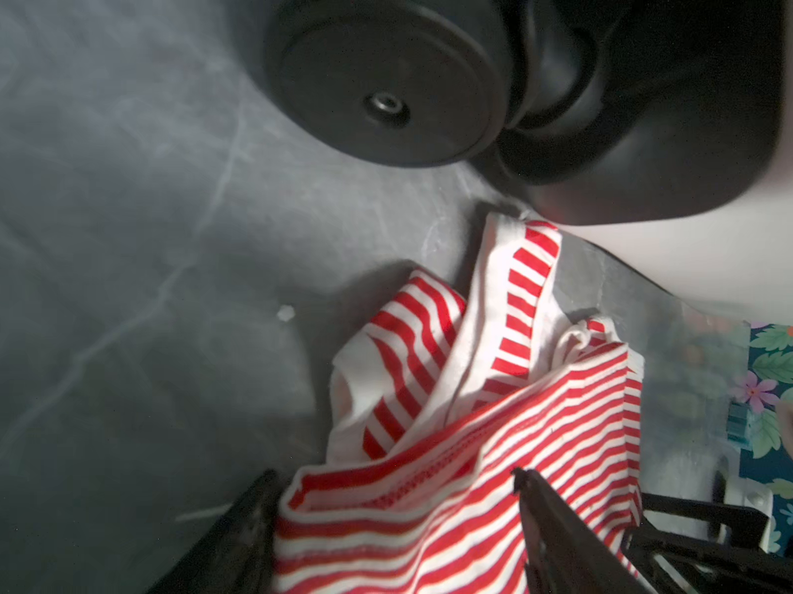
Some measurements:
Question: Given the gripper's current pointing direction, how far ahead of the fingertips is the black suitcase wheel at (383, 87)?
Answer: The black suitcase wheel at (383, 87) is 2.8 cm ahead.

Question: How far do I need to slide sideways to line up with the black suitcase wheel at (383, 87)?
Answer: Something like 0.4 cm left.

